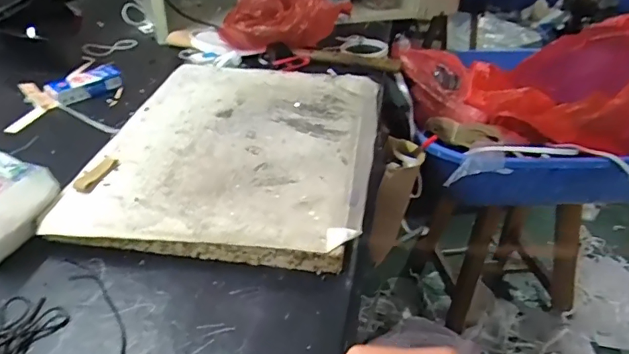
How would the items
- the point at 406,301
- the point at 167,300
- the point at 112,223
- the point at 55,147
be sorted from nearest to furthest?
the point at 167,300 → the point at 112,223 → the point at 55,147 → the point at 406,301

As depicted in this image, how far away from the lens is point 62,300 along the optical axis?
422 mm

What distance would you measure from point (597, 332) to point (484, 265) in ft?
0.98

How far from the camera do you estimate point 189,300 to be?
0.42 meters

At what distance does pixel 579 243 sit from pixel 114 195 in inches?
54.50

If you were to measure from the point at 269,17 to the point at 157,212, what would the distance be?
597mm

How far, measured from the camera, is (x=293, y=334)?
0.39 metres

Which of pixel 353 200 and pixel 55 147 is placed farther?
pixel 55 147

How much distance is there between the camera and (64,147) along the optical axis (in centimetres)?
62.5

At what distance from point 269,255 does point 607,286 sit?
1.16 metres

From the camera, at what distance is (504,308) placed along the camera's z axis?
49.06 inches

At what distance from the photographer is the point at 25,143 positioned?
0.64 m

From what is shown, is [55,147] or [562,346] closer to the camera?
[55,147]

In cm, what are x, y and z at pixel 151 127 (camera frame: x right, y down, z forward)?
(-20.8, -6.4, 61.8)

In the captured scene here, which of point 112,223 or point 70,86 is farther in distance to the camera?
point 70,86

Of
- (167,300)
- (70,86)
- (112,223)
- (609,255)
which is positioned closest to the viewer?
(167,300)

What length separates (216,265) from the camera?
45.9cm

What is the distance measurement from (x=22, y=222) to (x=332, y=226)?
0.29 meters

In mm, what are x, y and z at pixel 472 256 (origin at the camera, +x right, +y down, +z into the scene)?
(425, 214, 1303)

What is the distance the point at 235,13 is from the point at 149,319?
27.64 inches

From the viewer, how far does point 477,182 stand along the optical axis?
792mm

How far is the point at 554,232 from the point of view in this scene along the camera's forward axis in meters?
1.41

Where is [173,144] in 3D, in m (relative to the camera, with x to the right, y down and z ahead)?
(-0.169, -0.039, 0.581)
